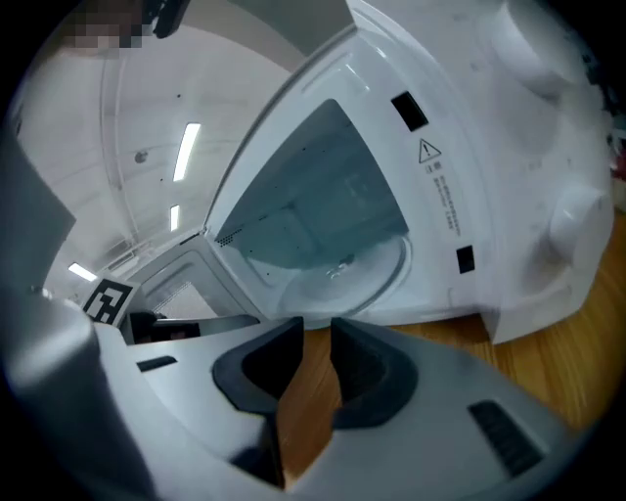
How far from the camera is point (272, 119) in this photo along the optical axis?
0.090m

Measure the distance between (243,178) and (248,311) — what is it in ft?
0.775

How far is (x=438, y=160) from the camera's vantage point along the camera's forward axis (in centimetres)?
6.0

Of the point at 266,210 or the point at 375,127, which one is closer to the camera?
the point at 375,127

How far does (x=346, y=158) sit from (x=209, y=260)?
0.336 metres

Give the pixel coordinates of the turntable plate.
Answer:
(352, 278)

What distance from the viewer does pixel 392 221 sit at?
12.50 inches

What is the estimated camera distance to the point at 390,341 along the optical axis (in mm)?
62

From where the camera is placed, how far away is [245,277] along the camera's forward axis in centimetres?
26.9

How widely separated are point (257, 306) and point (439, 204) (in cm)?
30.8

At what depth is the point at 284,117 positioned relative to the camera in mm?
86

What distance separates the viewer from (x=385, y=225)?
1.079 ft

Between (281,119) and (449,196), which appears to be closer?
(449,196)

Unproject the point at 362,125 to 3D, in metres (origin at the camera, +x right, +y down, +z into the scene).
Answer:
(0.026, -0.071, 0.070)

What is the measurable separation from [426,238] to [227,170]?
0.633 feet

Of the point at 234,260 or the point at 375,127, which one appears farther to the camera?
the point at 234,260

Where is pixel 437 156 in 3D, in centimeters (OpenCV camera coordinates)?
(6.5, -5.0, 5.9)

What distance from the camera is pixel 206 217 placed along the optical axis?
0.205 m
